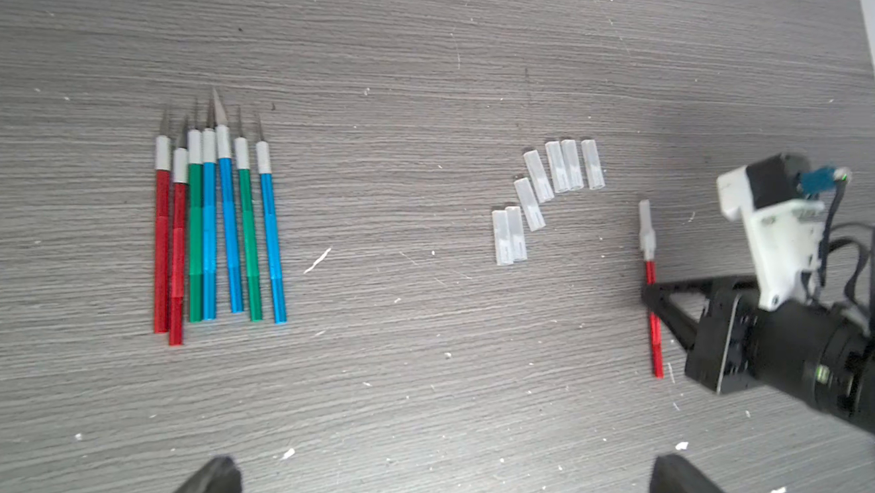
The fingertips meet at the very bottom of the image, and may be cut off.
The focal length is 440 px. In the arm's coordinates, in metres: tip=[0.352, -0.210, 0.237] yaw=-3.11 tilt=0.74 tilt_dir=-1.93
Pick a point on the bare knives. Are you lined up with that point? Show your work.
Bare knives: at (196, 242)
Where the gripper would land if it went straight down: (331, 383)
Gap right in the image ≈ -0.088 m
Gap up in the image ≈ 0.084 m
Image right, in the arm's axes = (cos(yaw), sin(yaw)) = (cos(-3.11), sin(-3.11)) = (-1.000, -0.032)
Image up, in the arm's axes = (-sin(yaw), cos(yaw)) = (0.032, -1.000)
Move = gap right * image right + gap up * image up = -0.088 * (-1.000, -0.032) + 0.084 * (0.032, -1.000) = (0.091, -0.081) m
Goal = tip + move = (0.352, -0.210) + (0.091, -0.081) = (0.443, -0.291) m
Length of the move = sqrt(0.091^2 + (-0.081)^2) = 0.122 m
Lined up (within 0.02 m)? 0.122 >= 0.02, so no
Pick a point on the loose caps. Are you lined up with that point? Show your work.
Loose caps: at (555, 167)
Where the gripper would land if it went straight down: (331, 383)
Gap right in the image ≈ 0.176 m
Gap up in the image ≈ 0.158 m
Image right, in the arm's axes = (cos(yaw), sin(yaw)) = (cos(-3.11), sin(-3.11)) = (-1.000, -0.032)
Image up, in the arm's axes = (-sin(yaw), cos(yaw)) = (0.032, -1.000)
Move = gap right * image right + gap up * image up = 0.176 * (-1.000, -0.032) + 0.158 * (0.032, -1.000) = (-0.171, -0.164) m
Goal = tip + move = (0.352, -0.210) + (-0.171, -0.164) = (0.181, -0.374) m
Length of the move = sqrt((-0.171)^2 + (-0.164)^2) = 0.237 m
Lined up (within 0.02 m)? 0.237 >= 0.02, so no
